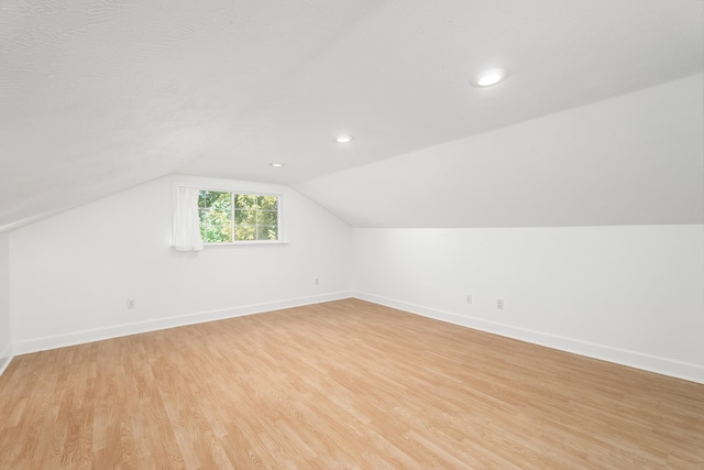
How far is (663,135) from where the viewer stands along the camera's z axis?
202 centimetres

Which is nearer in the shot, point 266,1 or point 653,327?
point 266,1

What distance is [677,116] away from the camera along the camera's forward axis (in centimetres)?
188

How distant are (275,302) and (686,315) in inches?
190

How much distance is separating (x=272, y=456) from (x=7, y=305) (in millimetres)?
3430

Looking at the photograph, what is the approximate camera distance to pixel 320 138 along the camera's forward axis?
2.78 meters

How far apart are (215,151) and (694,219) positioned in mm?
4276

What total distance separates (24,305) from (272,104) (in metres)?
3.65

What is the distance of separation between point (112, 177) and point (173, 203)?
180cm

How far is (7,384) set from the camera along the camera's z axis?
2652mm

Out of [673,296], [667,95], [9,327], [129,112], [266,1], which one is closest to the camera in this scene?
[266,1]

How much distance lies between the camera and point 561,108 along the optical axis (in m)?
2.10

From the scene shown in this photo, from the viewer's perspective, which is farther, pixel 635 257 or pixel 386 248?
pixel 386 248

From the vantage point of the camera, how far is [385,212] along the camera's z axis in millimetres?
4840

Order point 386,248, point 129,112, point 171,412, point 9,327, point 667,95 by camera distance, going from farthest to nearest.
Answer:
point 386,248 → point 9,327 → point 171,412 → point 667,95 → point 129,112

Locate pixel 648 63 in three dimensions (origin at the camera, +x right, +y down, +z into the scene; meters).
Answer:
(1.48, -0.86, 1.57)

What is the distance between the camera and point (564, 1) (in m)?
1.16

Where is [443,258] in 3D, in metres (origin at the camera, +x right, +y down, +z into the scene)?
(1.33, 0.33, 4.53)

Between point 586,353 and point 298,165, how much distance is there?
372 centimetres

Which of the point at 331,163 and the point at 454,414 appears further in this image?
the point at 331,163

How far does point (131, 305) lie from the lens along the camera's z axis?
3.95 metres

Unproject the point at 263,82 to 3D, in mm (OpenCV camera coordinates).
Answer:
(-420, -725, 1484)

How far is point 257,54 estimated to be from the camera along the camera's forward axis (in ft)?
3.69
